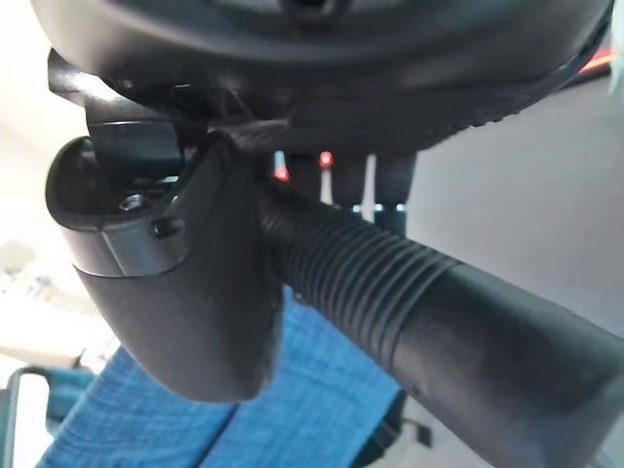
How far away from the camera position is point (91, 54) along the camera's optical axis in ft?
0.146

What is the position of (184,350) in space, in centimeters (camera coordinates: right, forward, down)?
(-3.3, 7.7, 2.8)

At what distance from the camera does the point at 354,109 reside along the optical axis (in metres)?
0.061

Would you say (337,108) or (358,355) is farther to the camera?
(358,355)

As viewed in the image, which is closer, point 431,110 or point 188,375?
point 431,110

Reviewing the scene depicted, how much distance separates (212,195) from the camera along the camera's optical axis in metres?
0.064

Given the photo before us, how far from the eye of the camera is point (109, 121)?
55mm

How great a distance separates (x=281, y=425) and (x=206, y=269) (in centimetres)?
16.9

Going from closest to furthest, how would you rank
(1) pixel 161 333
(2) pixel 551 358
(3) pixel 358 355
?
(2) pixel 551 358 → (1) pixel 161 333 → (3) pixel 358 355

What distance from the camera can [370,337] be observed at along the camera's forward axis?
0.219ft

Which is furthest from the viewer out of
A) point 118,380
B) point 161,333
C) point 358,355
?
point 358,355

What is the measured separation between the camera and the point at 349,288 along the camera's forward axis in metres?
0.071

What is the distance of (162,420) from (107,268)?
0.383ft

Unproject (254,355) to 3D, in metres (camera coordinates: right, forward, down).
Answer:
(-0.017, 0.089, 0.034)

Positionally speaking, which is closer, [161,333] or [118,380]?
[161,333]

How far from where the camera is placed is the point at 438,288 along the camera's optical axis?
0.062 metres

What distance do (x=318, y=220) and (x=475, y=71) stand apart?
0.049 m

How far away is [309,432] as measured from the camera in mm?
210

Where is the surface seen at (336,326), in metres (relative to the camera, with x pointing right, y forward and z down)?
(0.007, 0.080, 0.023)

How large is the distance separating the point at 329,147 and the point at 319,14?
45mm

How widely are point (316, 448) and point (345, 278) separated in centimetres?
20.3

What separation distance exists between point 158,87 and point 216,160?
1.6cm

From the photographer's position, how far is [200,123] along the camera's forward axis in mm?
63
